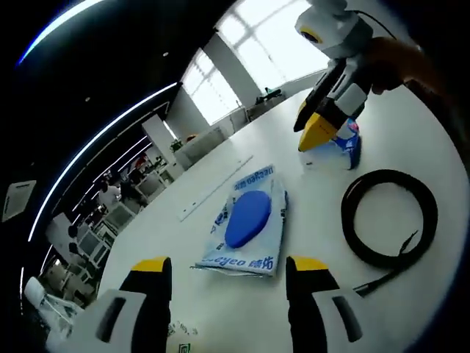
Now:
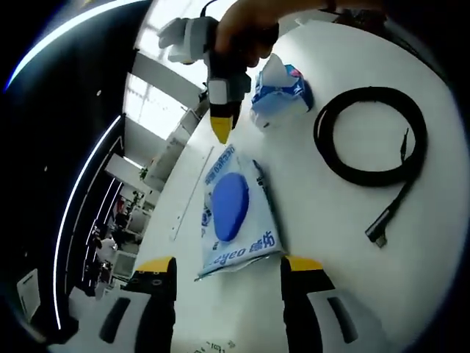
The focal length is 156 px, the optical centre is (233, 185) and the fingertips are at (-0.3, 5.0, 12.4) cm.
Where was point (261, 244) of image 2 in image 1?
[260, 264]
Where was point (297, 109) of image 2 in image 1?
[340, 163]
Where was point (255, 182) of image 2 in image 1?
[279, 211]
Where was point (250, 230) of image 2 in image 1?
[256, 248]
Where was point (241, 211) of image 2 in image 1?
[256, 229]
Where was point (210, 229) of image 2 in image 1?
[221, 230]
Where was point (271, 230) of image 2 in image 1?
[273, 257]
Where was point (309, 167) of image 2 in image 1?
[327, 220]
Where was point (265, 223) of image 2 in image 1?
[271, 249]
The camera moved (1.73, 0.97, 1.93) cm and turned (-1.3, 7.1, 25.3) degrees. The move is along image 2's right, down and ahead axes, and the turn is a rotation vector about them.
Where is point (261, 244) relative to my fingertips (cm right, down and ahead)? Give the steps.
Same point in image 1: (260, 264)
Lens distortion: small
With the camera's turn undone = (260, 264) rotated by (1.3, -7.1, -25.3) degrees = (270, 243)
Disparity in x = 270 - 261 = 9 px, too small to triangulate
Estimated depth: about 13.8 cm
Right of the camera: about 2.7 cm
Down from the camera: about 5.6 cm
Offset = (right, down, depth) - fingertips = (2.7, 5.6, 13.8) - (-0.3, 5.0, 12.4) = (3.0, 0.6, 1.4) cm
Between the fingers? maybe
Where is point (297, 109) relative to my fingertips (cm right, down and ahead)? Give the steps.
Same point in image 1: (340, 163)
Lens distortion: too large to triangulate
Estimated depth: about 19.7 cm
Right of the camera: about 9.5 cm
Down from the camera: about -11.3 cm
Offset = (right, down, depth) - fingertips = (9.5, -11.3, 19.7) - (-0.3, 5.0, 12.4) = (9.8, -16.3, 7.3) cm
Between the fingers? no
